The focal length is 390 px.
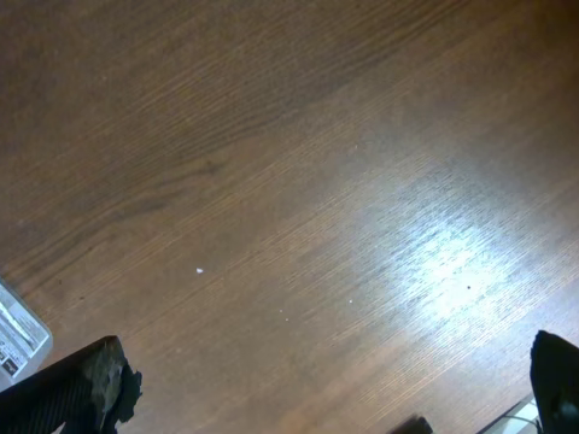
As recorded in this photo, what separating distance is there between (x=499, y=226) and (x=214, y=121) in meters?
0.271

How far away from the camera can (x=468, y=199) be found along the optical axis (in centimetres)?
34.2

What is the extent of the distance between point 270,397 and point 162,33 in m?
0.313

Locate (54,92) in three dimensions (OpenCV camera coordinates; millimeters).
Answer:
(-163, -87, 281)

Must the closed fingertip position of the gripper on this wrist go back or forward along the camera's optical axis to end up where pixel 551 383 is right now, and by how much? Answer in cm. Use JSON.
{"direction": "back", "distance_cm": 1.7}

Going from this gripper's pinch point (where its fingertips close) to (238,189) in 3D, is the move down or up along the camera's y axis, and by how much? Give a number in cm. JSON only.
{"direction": "up", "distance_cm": 5.6}

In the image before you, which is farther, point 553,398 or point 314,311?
point 314,311

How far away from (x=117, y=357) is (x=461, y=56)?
33.4 cm

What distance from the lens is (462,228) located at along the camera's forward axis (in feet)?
1.140

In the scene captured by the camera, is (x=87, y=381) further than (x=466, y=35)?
No

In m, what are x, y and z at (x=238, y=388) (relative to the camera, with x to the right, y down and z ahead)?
(-0.045, 0.153, 0.350)

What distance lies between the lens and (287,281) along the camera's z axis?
0.335 meters

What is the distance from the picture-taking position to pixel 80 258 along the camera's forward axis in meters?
0.308

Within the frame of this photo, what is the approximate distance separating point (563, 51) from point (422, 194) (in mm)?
177

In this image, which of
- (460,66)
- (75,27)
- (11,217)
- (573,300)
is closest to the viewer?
(75,27)

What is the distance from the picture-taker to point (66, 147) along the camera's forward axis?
29.0 cm

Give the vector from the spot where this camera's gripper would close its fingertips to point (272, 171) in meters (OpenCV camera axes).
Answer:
(-0.019, -0.070, 0.219)

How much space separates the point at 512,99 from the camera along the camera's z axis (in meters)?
0.328

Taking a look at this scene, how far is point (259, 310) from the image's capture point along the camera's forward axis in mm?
337

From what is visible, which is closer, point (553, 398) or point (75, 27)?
point (553, 398)

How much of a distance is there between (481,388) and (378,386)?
4.52 inches

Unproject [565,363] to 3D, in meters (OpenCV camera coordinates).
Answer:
(0.055, 0.029, 0.074)

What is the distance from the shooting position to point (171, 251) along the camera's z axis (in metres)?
0.317

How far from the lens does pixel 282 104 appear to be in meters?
0.304

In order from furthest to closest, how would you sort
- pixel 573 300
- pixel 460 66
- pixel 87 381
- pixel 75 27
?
pixel 573 300
pixel 460 66
pixel 75 27
pixel 87 381

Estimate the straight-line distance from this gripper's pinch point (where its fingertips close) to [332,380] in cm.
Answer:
29.4

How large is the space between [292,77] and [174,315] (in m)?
0.213
